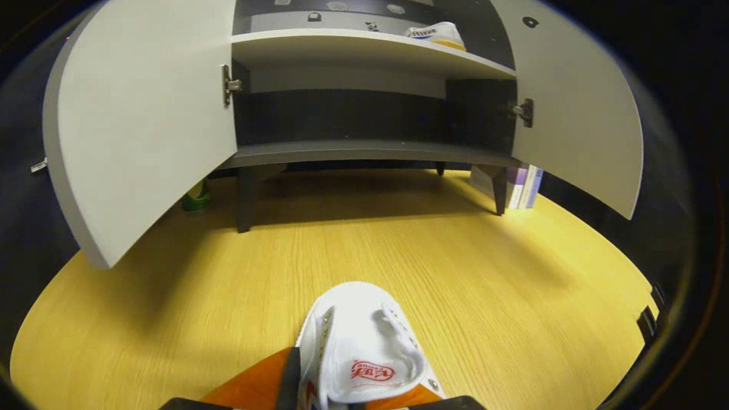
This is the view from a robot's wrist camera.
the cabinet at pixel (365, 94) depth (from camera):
53.4 cm
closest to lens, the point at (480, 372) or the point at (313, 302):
the point at (480, 372)
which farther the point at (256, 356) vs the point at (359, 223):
the point at (359, 223)
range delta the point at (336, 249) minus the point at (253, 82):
-14.3 cm
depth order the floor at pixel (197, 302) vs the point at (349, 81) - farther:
the point at (349, 81)
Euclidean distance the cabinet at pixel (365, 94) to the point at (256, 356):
59.2 cm
